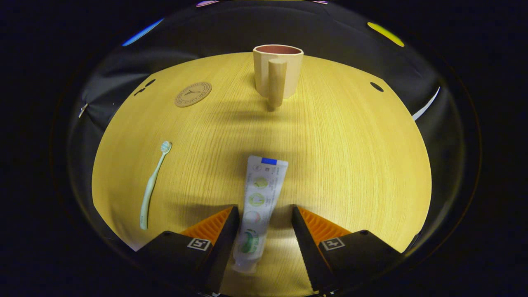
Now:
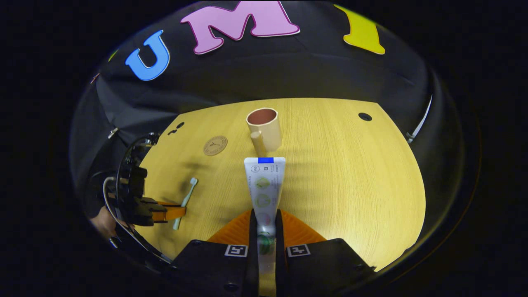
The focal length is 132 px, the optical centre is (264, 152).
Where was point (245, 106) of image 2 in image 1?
[235, 56]
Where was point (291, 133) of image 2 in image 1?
[304, 83]
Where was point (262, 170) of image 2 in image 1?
moved
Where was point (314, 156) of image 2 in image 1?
[341, 112]
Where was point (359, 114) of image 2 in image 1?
[371, 83]
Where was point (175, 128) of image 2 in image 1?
[144, 87]
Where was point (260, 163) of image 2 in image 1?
moved
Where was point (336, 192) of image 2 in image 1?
[373, 159]
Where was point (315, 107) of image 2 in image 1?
[323, 66]
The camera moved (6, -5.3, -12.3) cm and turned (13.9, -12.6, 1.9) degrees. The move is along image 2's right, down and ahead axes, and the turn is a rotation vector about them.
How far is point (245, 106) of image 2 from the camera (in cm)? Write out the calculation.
In image 1: (235, 56)
Lens distortion: too large to triangulate
Depth by eye ≈ 55.6 cm
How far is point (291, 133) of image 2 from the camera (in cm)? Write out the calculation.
In image 1: (304, 83)
Lens distortion: too large to triangulate
Depth by eye ≈ 38.1 cm
